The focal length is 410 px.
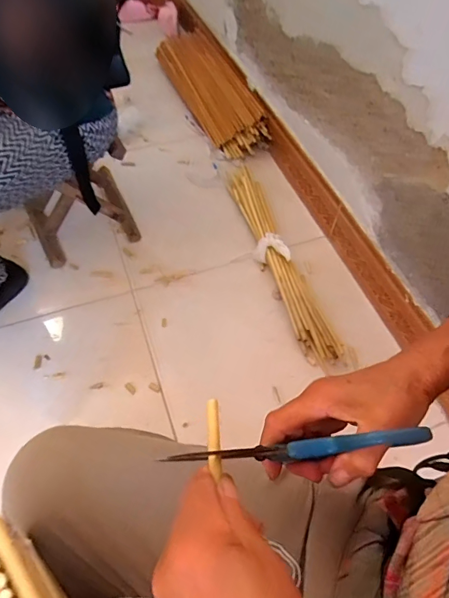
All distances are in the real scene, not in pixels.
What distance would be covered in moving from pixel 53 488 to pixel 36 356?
0.533m

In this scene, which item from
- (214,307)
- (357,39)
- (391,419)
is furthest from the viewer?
(214,307)

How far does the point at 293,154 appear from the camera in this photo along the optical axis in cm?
102.6

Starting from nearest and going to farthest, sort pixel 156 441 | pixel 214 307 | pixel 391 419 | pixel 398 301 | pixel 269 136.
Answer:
1. pixel 391 419
2. pixel 156 441
3. pixel 398 301
4. pixel 214 307
5. pixel 269 136

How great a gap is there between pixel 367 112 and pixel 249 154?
42.1 cm

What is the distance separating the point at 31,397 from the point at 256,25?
1.004 m

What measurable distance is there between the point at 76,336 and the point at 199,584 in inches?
28.33

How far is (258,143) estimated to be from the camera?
43.71 inches

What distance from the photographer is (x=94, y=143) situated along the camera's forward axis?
2.395ft

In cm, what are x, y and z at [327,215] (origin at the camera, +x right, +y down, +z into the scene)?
(23.8, -19.2, 94.8)

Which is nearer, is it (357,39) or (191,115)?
(357,39)

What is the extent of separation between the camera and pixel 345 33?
0.737 m

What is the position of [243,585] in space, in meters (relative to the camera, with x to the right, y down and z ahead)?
(0.008, 0.122, 0.176)

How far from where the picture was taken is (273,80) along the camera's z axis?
1019 mm

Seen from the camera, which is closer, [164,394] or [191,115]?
[164,394]

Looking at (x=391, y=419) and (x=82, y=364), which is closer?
(x=391, y=419)

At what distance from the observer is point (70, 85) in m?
0.684

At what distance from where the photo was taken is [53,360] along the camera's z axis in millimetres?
803

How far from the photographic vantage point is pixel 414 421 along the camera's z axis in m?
0.265

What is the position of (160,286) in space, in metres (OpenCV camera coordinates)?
(-0.142, -0.027, 0.912)

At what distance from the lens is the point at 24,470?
0.334 meters

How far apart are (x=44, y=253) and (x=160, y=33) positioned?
981 millimetres

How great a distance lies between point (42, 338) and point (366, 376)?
71.1 cm
